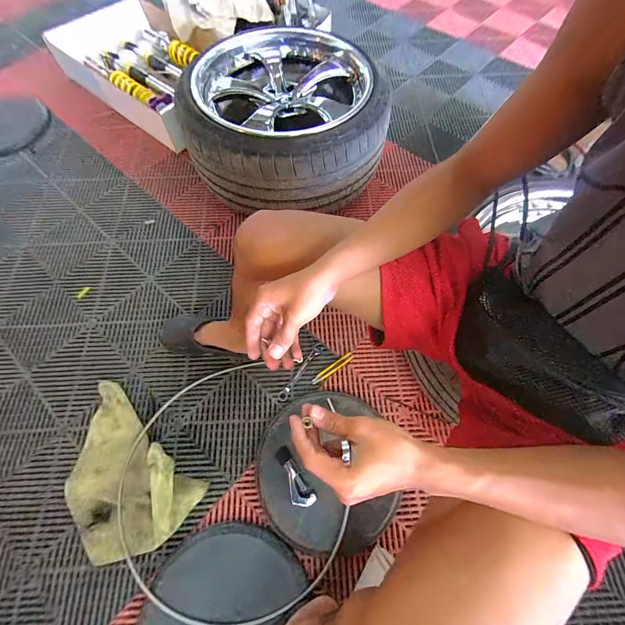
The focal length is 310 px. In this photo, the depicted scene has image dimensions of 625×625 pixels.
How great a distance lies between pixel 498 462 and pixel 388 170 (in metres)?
1.076

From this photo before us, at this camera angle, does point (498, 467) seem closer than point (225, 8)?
Yes

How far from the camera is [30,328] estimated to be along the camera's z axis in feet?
2.892

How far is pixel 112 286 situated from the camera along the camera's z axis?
0.938 metres

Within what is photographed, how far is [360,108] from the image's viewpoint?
32.81 inches

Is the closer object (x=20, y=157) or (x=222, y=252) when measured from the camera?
(x=222, y=252)

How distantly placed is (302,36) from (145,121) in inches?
24.47

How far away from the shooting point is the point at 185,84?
0.885 meters

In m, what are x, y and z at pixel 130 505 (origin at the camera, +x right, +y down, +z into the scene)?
(-0.391, 0.414, 0.664)

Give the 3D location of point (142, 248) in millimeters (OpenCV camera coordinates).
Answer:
(-545, -204, 991)

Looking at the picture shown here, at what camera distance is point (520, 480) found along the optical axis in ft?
0.889

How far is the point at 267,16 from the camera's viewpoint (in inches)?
52.47

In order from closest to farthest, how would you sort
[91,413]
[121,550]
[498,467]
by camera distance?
[498,467]
[121,550]
[91,413]

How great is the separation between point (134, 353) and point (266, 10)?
1502mm

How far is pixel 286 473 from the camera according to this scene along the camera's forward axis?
718 mm

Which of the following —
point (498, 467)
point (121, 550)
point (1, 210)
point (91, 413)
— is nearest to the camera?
point (498, 467)

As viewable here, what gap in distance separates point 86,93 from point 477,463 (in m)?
1.709

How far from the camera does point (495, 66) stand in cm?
137.0

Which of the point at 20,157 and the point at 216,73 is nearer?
the point at 216,73

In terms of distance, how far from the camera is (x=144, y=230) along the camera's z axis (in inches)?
39.72

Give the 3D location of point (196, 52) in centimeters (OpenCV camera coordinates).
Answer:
(-48.3, -108.4, 129.0)

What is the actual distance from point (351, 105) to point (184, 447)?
1062 millimetres

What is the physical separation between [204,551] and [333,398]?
42.6 centimetres
